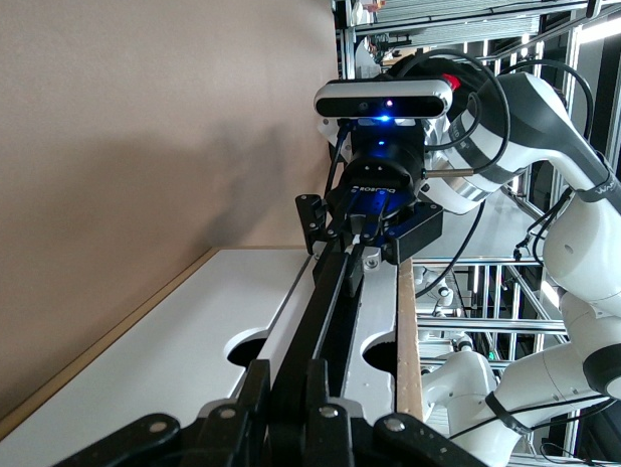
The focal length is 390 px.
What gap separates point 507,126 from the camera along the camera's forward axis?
1.231ft

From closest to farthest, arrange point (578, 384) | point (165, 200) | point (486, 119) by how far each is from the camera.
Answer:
point (165, 200) < point (486, 119) < point (578, 384)

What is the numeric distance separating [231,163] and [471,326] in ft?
4.355

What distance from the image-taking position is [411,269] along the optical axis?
323mm

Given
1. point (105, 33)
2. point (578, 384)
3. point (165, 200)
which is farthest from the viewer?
point (578, 384)

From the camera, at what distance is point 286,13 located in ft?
2.424

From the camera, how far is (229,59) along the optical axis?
48.6 centimetres

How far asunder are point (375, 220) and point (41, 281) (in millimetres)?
220

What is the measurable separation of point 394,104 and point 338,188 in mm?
86

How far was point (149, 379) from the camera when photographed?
0.229 metres

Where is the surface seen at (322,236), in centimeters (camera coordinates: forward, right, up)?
(32.9, 1.0, -0.2)

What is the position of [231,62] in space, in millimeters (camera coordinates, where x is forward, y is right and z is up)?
(493, -100, 216)

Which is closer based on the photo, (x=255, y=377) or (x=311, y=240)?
(x=255, y=377)

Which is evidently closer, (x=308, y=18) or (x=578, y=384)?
(x=578, y=384)

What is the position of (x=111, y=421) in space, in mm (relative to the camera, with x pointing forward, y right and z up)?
(200, -104, -97)

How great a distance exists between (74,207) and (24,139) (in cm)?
5.0

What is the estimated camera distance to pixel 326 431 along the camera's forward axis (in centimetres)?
10.4

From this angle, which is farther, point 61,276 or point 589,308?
point 589,308

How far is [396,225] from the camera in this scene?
30.8cm

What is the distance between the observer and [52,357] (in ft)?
0.769

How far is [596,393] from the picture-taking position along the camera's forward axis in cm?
58.3

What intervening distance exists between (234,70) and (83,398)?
0.413 meters

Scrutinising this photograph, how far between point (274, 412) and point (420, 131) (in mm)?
258
